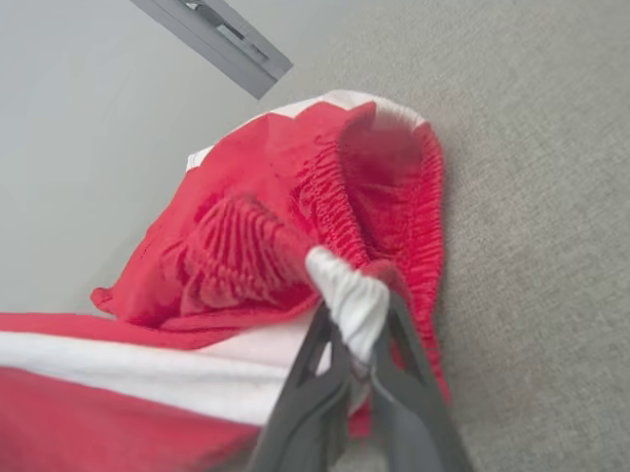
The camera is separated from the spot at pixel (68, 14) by 64 centimeters.
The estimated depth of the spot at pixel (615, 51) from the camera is 16 centimeters.
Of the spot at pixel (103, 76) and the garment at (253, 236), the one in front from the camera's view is the garment at (253, 236).
